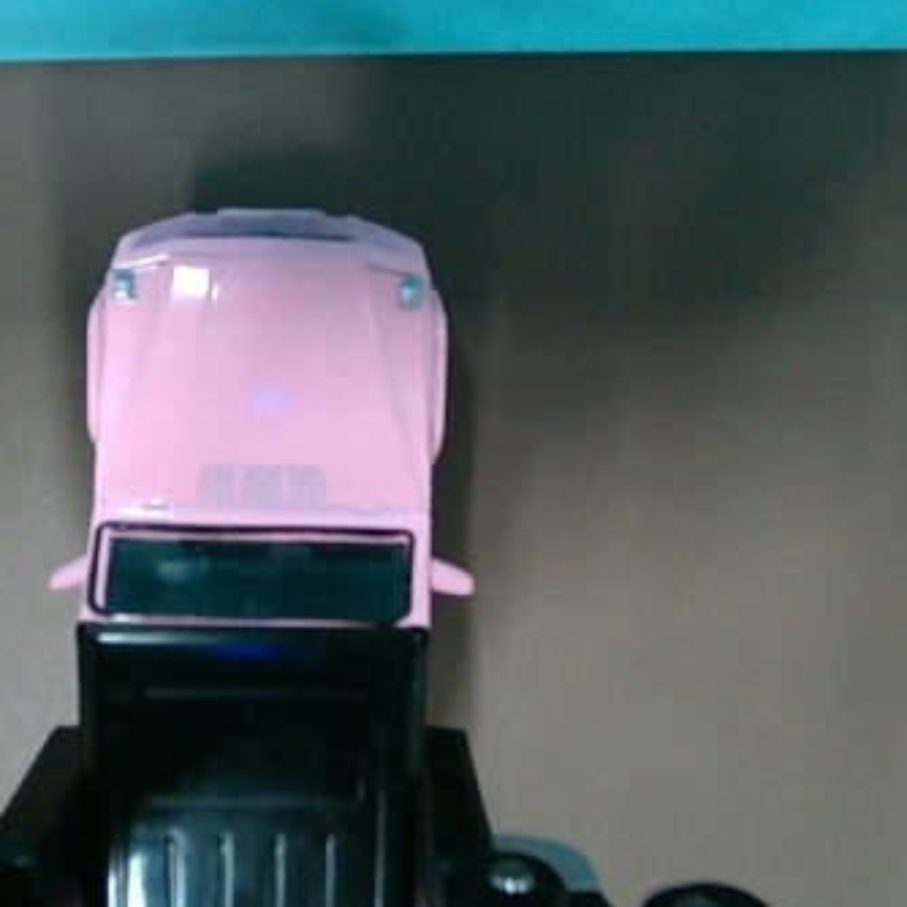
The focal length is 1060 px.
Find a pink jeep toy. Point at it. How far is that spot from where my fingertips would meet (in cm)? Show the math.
Where the fingertips would meet: pixel (263, 786), depth ~ 16.4 cm
Pink jeep toy: pixel (267, 343), depth ~ 14.9 cm
Forward = object depth - fingertip depth = 14.9 - 16.4 = -1.5 cm
Right of the fingertips ~ 0.2 cm
Down from the fingertips ~ -6.8 cm
Distance = sqrt(forward**2 + right**2 + down**2) = sqrt((-1.5)**2 + 0.2**2 + (-6.8)**2) = 7.0 cm
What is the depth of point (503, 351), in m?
0.187
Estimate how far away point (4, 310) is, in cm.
18.6
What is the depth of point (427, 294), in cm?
15.3
